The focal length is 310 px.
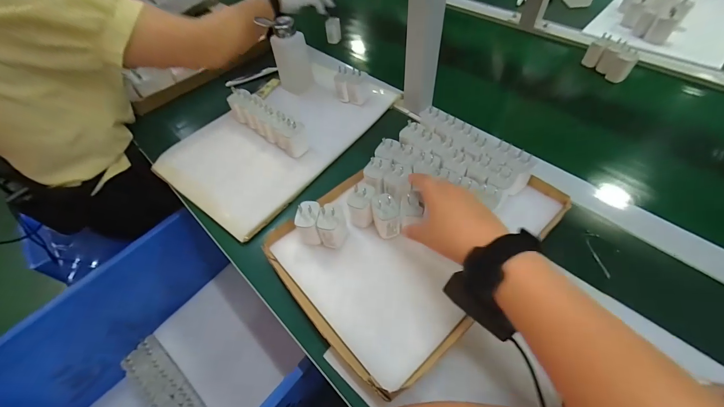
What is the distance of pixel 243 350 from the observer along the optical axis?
2.131ft

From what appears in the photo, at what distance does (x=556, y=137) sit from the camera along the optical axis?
84.1 centimetres

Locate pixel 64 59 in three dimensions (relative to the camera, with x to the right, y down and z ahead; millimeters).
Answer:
(-459, -222, 474)

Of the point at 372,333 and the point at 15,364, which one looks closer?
the point at 372,333

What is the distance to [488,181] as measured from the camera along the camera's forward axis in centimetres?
40.7

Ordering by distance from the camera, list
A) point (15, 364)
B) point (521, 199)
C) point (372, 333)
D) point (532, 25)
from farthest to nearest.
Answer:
point (532, 25) → point (15, 364) → point (521, 199) → point (372, 333)

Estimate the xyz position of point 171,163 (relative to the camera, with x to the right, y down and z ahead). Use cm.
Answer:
(-31.4, -6.6, 50.6)

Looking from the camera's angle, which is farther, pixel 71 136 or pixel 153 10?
pixel 71 136

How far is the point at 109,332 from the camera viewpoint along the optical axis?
23.03 inches

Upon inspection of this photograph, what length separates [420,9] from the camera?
465 mm

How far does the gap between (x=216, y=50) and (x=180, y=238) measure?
0.38 meters

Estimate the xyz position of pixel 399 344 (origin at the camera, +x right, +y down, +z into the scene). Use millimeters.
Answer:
(41, 154, 336)

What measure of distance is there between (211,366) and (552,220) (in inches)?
27.05

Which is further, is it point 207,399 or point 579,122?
point 579,122

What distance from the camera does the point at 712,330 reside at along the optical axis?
34.4 centimetres

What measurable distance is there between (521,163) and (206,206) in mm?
467

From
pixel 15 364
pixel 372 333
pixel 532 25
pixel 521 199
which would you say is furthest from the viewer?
pixel 532 25

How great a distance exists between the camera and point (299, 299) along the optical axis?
369 millimetres

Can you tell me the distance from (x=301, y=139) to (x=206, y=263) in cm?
41.6

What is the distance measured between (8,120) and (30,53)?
0.13 metres

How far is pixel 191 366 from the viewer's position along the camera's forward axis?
2.089ft

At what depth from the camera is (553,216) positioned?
418mm

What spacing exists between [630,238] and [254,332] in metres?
0.68
